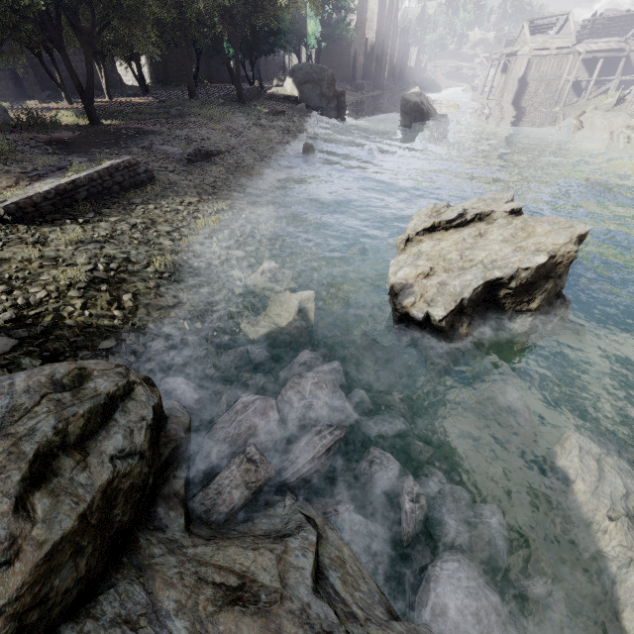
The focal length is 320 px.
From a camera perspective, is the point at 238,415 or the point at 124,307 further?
the point at 124,307

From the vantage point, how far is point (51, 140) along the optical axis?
10.1m

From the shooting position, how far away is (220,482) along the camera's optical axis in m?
3.24

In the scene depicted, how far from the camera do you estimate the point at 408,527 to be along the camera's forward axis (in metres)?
3.22

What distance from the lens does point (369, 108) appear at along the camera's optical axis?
132 feet

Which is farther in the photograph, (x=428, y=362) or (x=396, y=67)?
(x=396, y=67)

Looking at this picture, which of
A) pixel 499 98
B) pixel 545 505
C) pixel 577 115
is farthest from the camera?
pixel 499 98

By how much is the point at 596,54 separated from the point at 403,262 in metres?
51.6

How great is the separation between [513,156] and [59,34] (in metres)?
25.9

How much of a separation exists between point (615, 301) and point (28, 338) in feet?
38.5

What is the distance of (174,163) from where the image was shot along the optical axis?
10.5 m

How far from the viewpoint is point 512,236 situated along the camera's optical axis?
5367mm

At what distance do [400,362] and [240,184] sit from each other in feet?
26.4

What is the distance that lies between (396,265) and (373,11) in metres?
66.8

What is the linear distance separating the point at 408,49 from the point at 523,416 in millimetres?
91747

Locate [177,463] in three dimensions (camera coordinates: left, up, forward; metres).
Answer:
(1.46, -1.53, 3.31)

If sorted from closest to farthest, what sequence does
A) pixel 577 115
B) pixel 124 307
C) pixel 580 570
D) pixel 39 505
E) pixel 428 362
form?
pixel 39 505 < pixel 580 570 < pixel 124 307 < pixel 428 362 < pixel 577 115

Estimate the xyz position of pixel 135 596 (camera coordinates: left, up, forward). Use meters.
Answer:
(1.22, -1.88, 2.13)

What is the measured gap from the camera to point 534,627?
3.20m

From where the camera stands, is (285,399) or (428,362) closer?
(285,399)

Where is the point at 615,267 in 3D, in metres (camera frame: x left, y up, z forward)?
(-8.81, 1.45, 9.35)

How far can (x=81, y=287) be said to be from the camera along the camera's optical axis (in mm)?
4938

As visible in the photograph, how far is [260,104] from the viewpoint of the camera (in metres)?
24.6
